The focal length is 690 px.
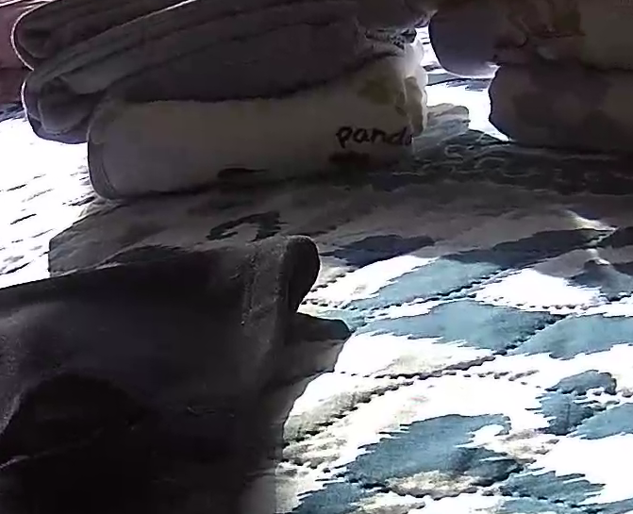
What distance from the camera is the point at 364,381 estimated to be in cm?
21.4

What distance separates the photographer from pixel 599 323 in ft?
0.70

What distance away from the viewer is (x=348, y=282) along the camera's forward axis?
276 mm

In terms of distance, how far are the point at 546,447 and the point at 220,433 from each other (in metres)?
0.09

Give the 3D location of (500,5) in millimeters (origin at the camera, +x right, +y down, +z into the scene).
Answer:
(103, -139, 359)

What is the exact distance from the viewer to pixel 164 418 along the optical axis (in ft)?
0.64

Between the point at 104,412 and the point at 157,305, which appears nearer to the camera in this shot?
the point at 104,412

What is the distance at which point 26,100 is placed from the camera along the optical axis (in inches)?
17.57

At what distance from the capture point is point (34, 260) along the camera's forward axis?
1.288ft

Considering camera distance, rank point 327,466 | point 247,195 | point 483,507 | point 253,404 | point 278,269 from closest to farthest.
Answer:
point 483,507 < point 327,466 < point 253,404 < point 278,269 < point 247,195

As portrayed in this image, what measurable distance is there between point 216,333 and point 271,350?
0.086 feet

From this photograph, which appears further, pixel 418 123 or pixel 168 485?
pixel 418 123

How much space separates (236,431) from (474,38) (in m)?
0.27

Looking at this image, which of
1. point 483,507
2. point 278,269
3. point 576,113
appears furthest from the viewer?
point 576,113

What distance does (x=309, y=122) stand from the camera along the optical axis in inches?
15.14

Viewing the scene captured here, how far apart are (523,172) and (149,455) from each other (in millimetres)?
240

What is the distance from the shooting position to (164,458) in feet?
0.59

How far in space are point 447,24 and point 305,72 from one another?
8.7 centimetres

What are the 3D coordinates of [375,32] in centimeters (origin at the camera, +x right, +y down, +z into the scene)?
(3.8, -13.1, 39.5)

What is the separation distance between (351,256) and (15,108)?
97.6 centimetres

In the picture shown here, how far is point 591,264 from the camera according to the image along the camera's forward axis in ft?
0.82

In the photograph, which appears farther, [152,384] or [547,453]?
[152,384]

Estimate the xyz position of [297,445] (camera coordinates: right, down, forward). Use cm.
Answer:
(-0.5, 5.3, 19.4)
